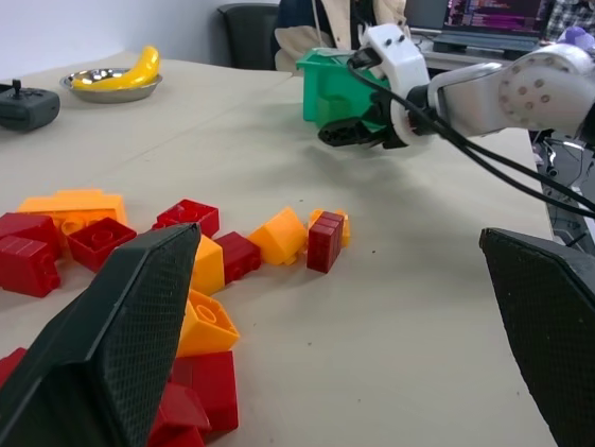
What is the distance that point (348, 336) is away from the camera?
240 mm

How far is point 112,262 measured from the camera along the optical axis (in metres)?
0.075

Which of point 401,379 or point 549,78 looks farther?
point 549,78

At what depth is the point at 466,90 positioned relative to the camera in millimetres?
354

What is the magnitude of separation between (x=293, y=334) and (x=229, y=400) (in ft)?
0.204

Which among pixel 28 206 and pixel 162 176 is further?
pixel 162 176

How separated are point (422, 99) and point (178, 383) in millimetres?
327

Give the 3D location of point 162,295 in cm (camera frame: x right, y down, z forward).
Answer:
(-2.5, 1.3, 7.9)

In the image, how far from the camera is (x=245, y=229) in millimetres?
328

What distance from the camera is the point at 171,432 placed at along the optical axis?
15.1 centimetres

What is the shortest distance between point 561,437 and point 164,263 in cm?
7.7

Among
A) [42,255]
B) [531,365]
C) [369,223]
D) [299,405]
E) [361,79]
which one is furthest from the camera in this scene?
[361,79]

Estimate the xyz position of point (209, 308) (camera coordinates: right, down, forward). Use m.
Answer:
(-0.048, 0.047, 0.233)

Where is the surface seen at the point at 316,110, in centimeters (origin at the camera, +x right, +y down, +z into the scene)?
(2.5, -15.0, 55.0)

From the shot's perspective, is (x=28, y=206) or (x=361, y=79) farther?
(x=361, y=79)

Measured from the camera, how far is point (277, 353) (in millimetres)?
226

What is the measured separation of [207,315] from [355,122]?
0.303 meters

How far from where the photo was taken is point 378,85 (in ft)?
1.359

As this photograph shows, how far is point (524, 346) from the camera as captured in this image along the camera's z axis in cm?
8.1

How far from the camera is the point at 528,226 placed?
34.5 centimetres

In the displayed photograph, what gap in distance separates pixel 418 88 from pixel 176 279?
0.375m

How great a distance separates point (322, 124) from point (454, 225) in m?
0.249

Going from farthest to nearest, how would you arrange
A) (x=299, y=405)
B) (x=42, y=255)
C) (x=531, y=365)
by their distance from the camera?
(x=42, y=255) → (x=299, y=405) → (x=531, y=365)
